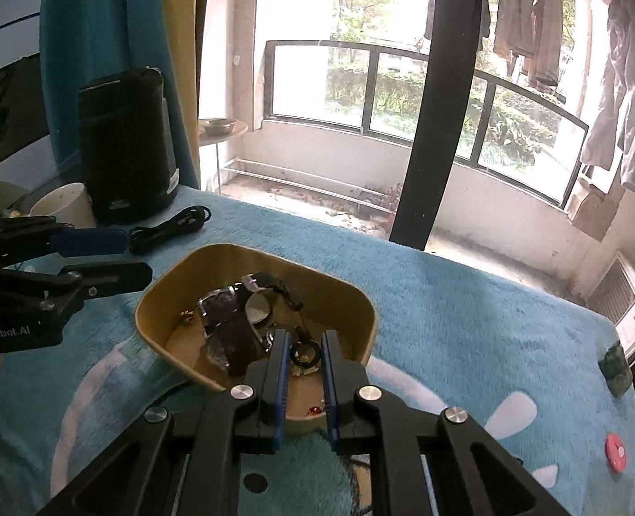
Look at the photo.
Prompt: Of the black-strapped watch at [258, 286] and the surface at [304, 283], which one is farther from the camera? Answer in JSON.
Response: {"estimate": "surface at [304, 283]"}

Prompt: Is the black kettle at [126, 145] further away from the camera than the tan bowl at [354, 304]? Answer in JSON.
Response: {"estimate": true}

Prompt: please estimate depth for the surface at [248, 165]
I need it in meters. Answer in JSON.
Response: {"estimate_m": 2.005}

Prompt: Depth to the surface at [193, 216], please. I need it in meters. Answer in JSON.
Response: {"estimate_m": 0.327}

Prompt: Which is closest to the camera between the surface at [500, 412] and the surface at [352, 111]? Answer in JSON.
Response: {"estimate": "surface at [500, 412]"}

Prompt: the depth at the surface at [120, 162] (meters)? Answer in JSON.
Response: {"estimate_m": 0.275}

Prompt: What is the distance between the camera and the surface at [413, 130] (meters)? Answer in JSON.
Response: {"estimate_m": 1.536}

